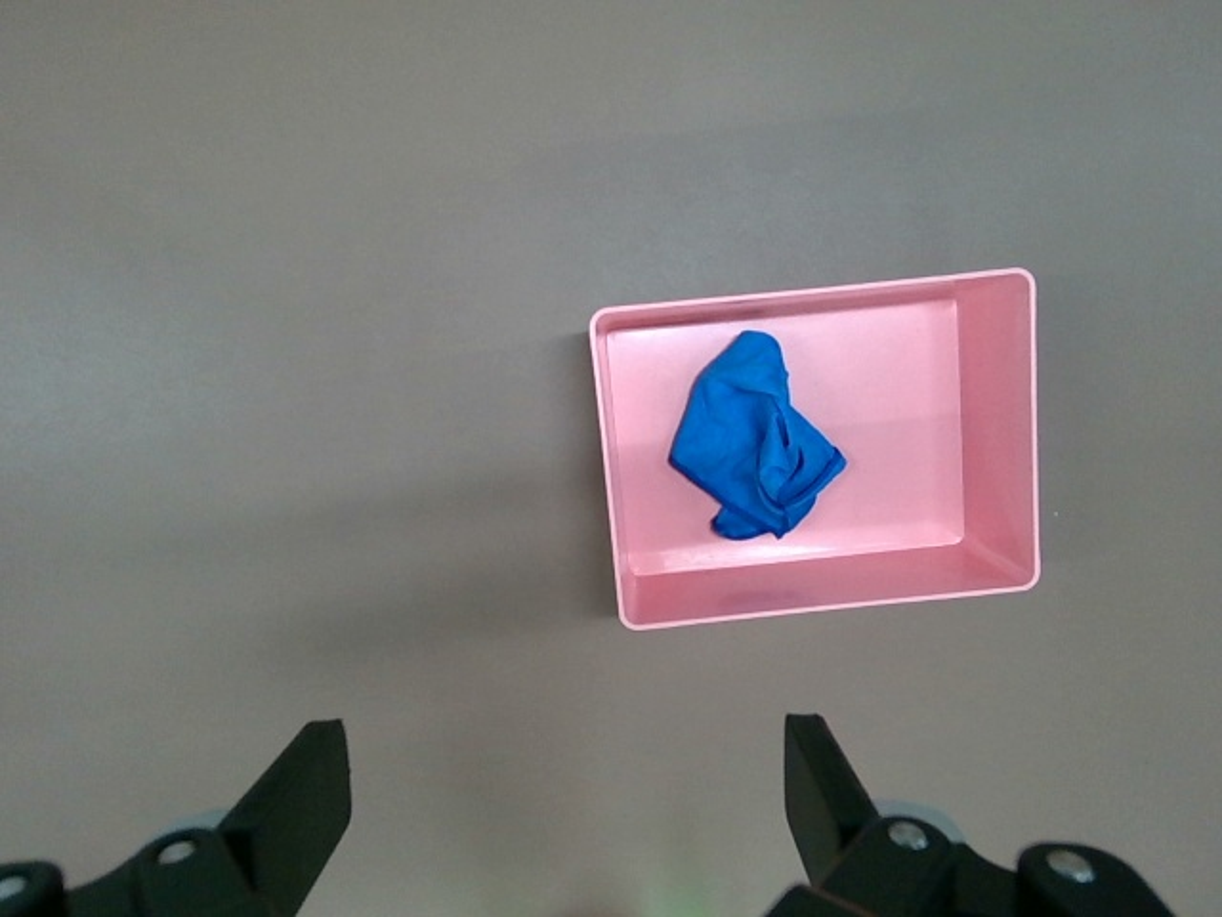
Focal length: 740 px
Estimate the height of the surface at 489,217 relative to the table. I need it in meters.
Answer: 0.000 m.
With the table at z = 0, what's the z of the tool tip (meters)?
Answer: 0.470 m.
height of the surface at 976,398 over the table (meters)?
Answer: 0.021 m.
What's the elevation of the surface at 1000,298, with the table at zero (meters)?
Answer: 0.058 m.
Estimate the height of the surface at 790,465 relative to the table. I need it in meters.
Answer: 0.050 m.
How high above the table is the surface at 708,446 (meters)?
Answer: 0.020 m.
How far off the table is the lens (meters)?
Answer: 0.624 m.
